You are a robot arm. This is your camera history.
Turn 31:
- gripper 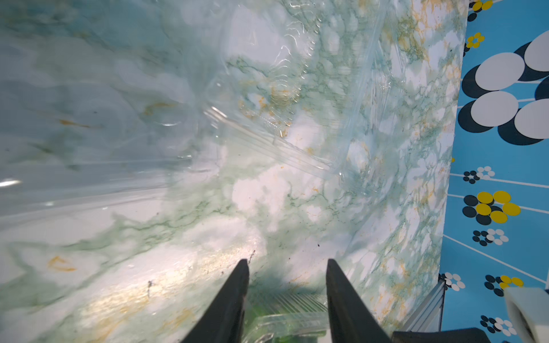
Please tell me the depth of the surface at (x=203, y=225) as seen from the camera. ~14.5 cm
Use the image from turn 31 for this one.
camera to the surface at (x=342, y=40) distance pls ~21.0 cm
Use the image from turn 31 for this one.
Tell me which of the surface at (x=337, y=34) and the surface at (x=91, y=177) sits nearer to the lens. the surface at (x=91, y=177)
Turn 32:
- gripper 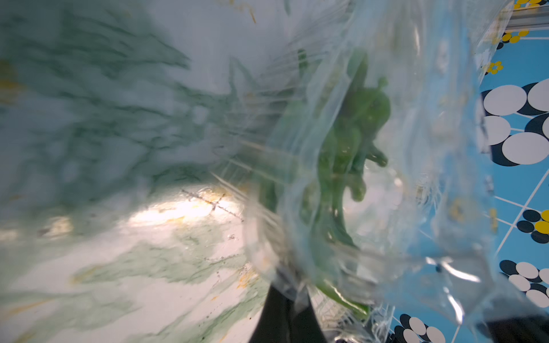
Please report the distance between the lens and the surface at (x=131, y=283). ~10.0 cm
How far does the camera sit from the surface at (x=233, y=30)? ~9.2 cm
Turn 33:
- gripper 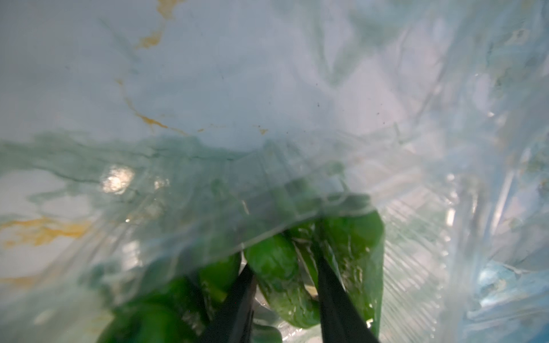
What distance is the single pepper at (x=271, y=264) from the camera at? ~8.1 cm
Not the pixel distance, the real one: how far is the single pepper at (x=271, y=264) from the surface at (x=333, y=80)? ~7.8 cm
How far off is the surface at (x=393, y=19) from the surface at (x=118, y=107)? ~11.1 cm
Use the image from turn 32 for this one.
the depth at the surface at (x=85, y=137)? ~7.2 cm
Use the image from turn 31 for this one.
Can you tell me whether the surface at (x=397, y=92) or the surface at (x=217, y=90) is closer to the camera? the surface at (x=217, y=90)
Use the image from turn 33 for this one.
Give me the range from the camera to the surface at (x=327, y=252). ~9.1 cm
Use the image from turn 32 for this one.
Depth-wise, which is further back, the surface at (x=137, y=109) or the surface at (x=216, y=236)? the surface at (x=216, y=236)
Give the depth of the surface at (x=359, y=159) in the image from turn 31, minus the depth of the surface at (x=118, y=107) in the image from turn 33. 18.7 cm
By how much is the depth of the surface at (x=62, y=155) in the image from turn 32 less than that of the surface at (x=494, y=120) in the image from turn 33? 5.0 cm
